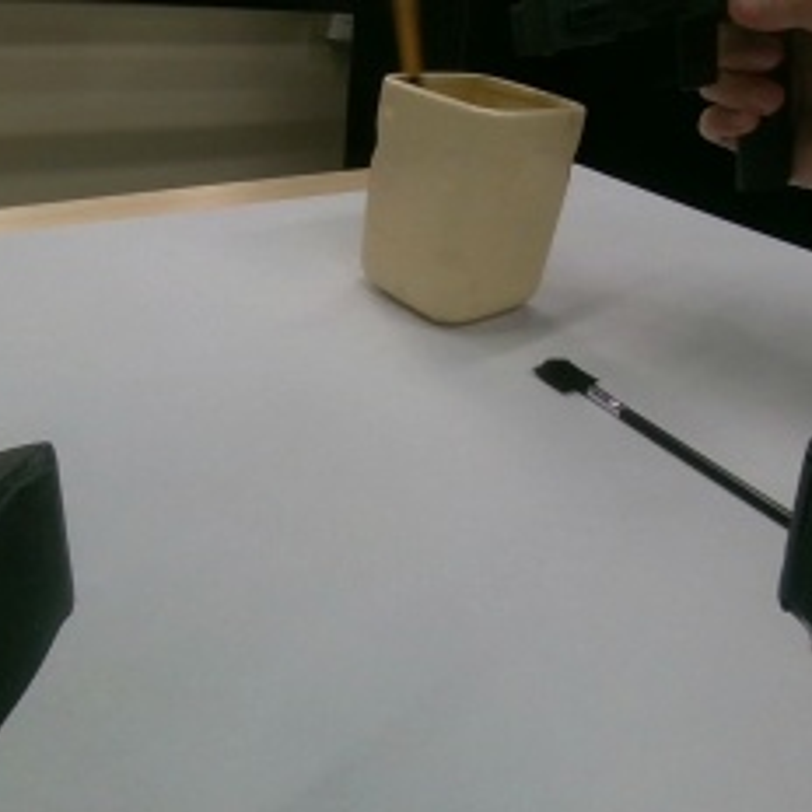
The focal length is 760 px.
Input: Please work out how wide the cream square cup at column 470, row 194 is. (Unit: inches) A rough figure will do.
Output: 4 in.
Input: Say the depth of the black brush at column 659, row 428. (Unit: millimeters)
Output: 342 mm.
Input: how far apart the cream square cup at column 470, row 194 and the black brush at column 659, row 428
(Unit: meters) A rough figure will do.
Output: 0.14 m.
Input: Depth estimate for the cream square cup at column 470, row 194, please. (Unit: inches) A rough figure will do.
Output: 14 in.
